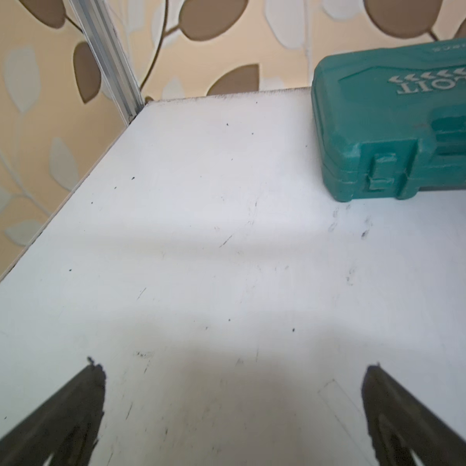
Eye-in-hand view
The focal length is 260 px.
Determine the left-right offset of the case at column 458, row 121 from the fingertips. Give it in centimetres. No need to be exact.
About 18 cm right.
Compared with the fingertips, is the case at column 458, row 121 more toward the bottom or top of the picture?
The case at column 458, row 121 is closer to the top edge than the fingertips.
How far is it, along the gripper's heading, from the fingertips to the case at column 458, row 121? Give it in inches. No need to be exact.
Close to 6 in.
